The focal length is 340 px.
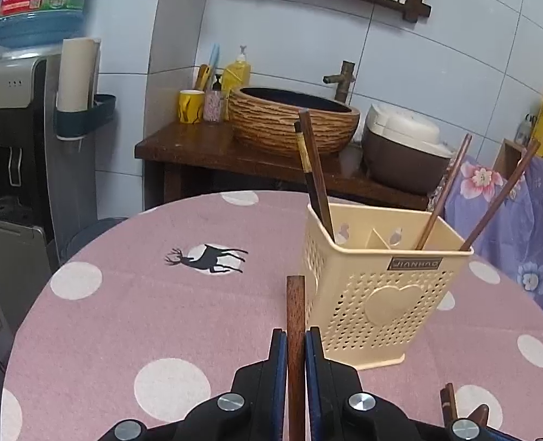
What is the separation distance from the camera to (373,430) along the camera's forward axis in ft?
0.203

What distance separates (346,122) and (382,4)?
544mm

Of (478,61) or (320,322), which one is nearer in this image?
(320,322)

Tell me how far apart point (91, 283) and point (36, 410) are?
0.178 metres

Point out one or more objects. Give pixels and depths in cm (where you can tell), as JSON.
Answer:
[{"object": "cream utensil basket", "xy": [383, 302], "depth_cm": 25.7}, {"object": "water dispenser", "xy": [7, 149]}, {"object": "brown wooden chopstick", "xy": [296, 318], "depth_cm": 12.4}]

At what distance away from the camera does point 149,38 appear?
73.6cm

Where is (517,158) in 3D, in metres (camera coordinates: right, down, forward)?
(0.966, -0.276, 1.050)

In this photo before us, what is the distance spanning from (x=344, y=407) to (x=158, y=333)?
286 millimetres

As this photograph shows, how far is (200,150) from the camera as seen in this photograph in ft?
2.703

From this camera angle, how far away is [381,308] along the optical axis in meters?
0.261

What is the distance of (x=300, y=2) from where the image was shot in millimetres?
1000

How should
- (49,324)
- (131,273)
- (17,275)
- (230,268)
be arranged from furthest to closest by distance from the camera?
(17,275), (230,268), (131,273), (49,324)

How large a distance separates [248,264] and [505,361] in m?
0.378

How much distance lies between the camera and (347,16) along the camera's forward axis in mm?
1008

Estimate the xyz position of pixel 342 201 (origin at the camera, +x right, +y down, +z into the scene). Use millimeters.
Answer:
(145, -40, 673)

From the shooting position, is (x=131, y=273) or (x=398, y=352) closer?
(x=398, y=352)

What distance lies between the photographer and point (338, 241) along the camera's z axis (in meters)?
0.294

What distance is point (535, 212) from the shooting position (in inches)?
34.55
